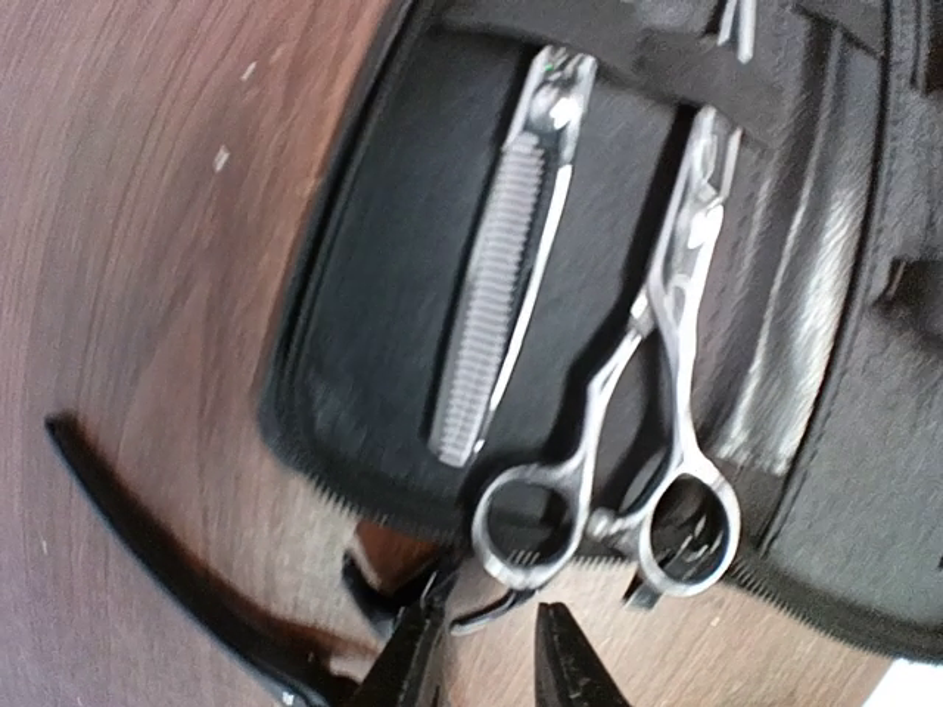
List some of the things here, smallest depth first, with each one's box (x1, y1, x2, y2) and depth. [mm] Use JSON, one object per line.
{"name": "silver razor comb", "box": [429, 46, 597, 467], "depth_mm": 89}
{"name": "silver scissors", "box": [472, 0, 756, 597], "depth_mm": 94}
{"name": "black zippered case", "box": [259, 0, 943, 661], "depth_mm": 98}

